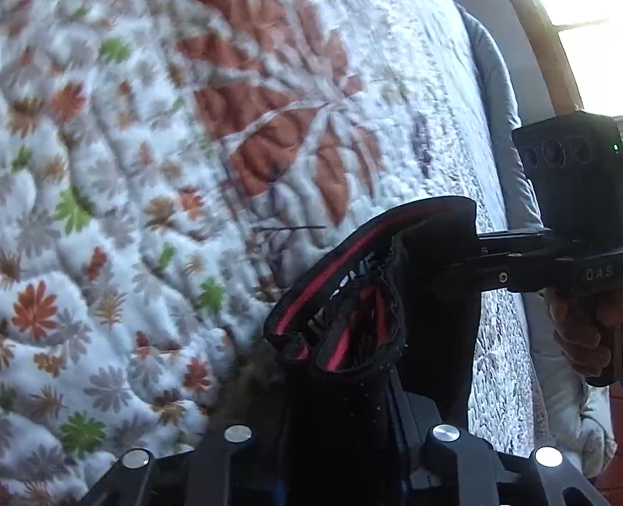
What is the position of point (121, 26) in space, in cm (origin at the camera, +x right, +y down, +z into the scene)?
(-7.6, -8.9, 9.7)

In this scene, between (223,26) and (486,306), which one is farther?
(486,306)

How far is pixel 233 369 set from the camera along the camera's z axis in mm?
119

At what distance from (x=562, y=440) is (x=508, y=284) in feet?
3.621

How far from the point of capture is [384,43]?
0.322 meters

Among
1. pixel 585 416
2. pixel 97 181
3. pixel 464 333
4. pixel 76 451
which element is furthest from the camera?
pixel 585 416

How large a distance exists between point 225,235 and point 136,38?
3.57 inches

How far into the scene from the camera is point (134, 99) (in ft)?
0.339

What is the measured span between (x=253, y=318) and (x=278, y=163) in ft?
0.237

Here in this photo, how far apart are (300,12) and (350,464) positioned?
9.95 inches

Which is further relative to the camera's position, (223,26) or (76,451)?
(223,26)

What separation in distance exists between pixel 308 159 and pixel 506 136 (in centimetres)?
111.8

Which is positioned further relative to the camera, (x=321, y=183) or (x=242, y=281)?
(x=321, y=183)

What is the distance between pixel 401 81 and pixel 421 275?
270 mm

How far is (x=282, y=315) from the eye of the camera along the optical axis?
0.126m

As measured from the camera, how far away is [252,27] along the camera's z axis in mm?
152

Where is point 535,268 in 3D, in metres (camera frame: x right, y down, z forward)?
(0.117, 0.006, 0.151)

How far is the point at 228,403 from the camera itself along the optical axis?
0.113 meters

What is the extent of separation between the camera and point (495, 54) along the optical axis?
3.523 ft

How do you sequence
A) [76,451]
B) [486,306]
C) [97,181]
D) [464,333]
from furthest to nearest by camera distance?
[486,306]
[464,333]
[97,181]
[76,451]

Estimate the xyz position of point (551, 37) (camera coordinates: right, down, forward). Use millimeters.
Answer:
(1375, -1340, 1358)

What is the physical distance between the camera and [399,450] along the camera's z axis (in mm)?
74

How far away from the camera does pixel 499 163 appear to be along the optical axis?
39.34 inches
